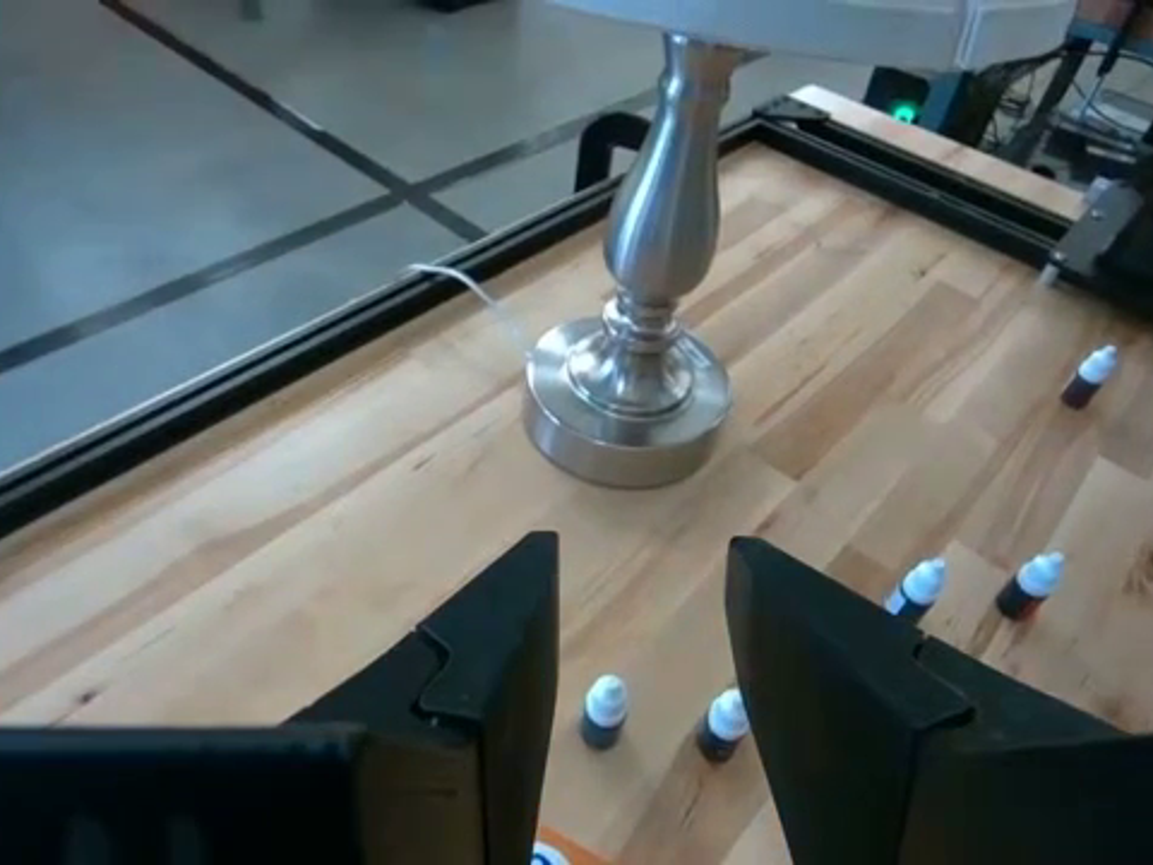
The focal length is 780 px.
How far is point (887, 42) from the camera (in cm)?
22.1
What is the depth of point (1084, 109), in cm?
281.2
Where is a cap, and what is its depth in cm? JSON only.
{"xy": [608, 693], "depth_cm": 33.3}
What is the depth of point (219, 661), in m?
0.371
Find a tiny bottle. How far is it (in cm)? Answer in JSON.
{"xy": [1036, 580], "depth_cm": 41.0}
